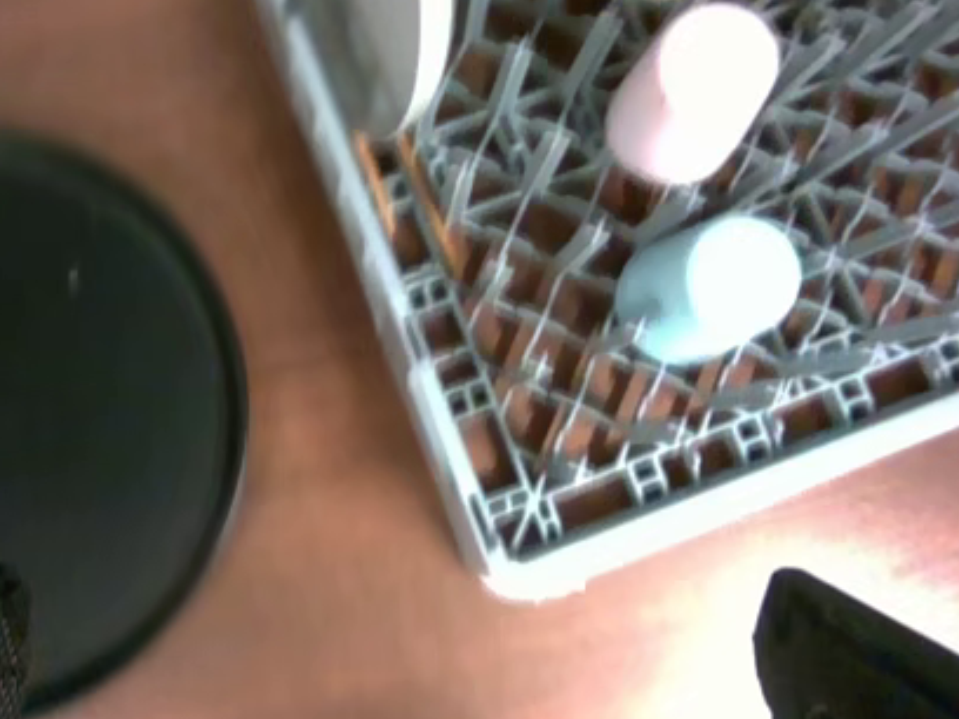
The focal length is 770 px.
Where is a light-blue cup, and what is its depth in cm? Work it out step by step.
Pixel: (708, 290)
Opposite edges: (623, 326), (797, 253)
Apparent span = √((797 - 623)² + (326 - 253)²) = 189 px
Real span ≈ 9.2 cm
Distance = focal length · real span / apparent span = 770 · 9.2 / 189 = 37.5 cm
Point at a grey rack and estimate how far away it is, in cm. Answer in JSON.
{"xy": [421, 374], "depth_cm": 36.8}
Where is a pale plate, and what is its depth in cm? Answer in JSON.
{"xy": [374, 1], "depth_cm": 40.8}
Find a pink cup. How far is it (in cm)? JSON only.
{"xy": [703, 88], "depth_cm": 36.6}
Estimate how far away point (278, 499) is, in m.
0.461
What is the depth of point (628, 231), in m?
0.466
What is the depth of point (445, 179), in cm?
46.8
